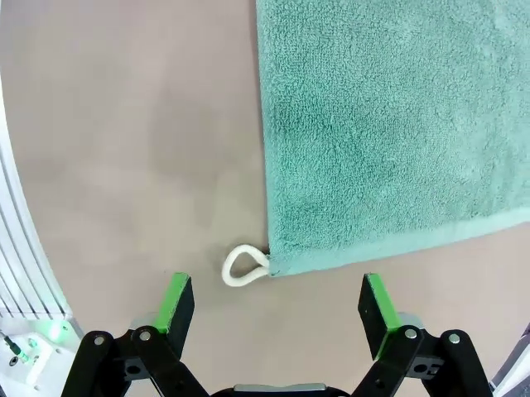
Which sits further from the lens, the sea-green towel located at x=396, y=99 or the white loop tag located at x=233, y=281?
the white loop tag
